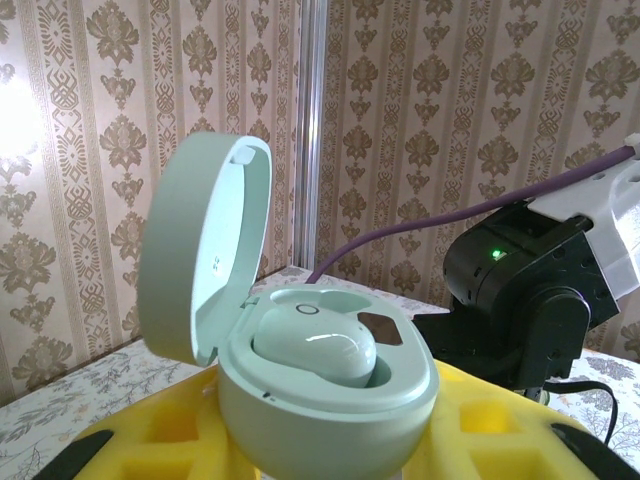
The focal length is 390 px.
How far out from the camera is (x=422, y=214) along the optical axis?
816 millimetres

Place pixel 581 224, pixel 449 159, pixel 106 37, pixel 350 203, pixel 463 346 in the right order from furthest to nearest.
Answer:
1. pixel 350 203
2. pixel 449 159
3. pixel 106 37
4. pixel 463 346
5. pixel 581 224

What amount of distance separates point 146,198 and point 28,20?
240 mm

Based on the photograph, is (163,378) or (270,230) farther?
(270,230)

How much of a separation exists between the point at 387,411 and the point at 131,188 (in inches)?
22.78

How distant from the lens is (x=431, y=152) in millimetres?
756

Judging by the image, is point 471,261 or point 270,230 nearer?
point 471,261

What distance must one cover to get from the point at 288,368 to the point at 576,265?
0.186 m

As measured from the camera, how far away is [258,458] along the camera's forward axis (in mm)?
66

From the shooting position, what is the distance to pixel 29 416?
0.438 meters

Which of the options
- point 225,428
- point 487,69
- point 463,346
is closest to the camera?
point 225,428

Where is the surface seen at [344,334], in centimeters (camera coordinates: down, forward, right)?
(1.8, 7.5, 0.4)

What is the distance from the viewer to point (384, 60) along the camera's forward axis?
2.501 ft

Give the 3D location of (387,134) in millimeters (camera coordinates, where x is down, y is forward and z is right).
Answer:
(-216, 793, 131)

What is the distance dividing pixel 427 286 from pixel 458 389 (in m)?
0.788

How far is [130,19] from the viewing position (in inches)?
19.91

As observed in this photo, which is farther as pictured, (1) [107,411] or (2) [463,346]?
(1) [107,411]

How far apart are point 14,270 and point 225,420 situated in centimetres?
51.1

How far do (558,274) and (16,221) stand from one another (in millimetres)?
533

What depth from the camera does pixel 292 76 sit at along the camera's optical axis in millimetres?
813

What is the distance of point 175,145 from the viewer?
606mm

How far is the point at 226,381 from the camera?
0.070m

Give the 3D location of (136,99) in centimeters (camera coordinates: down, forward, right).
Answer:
(-19.5, 53.5, -25.9)
